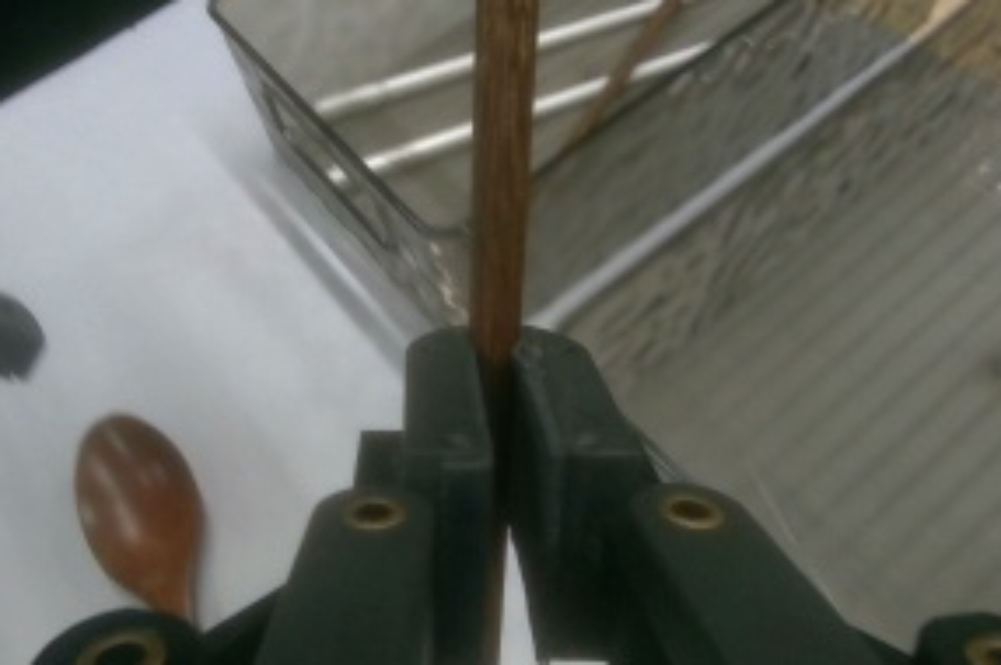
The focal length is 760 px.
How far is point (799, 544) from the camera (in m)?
0.228
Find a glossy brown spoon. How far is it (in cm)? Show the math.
Position in the image: (138, 491)
Opposite edges: (82, 518), (201, 518)
Apparent span = 201 − 82 = 119 px
True span ≈ 3.9 cm
Distance = focal length × true span ÷ apparent span = 760 × 3.9 ÷ 119 = 24.9 cm
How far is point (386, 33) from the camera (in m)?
0.348
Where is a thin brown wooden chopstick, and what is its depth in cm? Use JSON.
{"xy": [491, 323], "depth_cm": 8.7}
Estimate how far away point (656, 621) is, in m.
0.062
